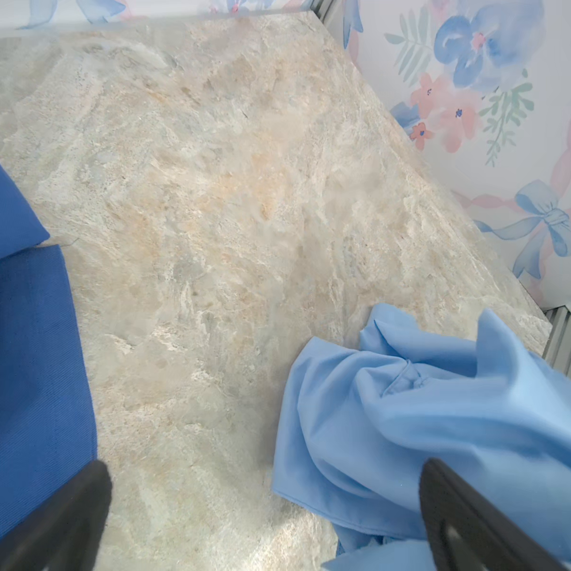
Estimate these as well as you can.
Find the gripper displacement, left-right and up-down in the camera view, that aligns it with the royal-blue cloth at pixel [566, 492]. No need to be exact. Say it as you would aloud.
Right: fifteen centimetres and down: seven centimetres.

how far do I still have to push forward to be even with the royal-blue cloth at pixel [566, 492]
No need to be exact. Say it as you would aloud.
Four centimetres.

